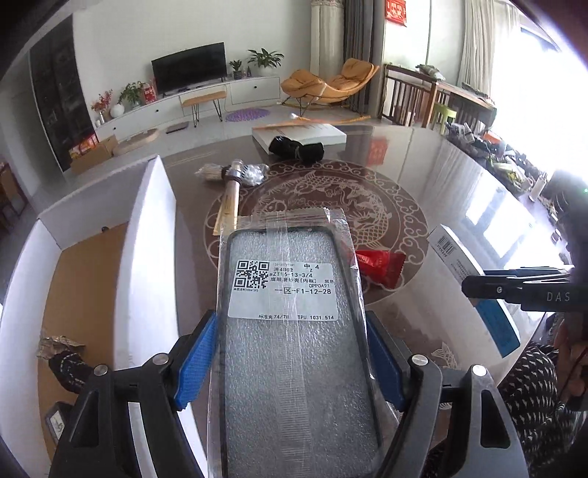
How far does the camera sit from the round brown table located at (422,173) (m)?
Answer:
0.439
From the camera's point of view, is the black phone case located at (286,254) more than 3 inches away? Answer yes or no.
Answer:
yes
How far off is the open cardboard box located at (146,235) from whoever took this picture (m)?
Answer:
0.210
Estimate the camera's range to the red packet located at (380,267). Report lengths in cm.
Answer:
25.0
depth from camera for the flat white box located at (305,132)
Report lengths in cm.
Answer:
49.4
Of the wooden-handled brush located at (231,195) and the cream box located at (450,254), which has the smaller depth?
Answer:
cream box
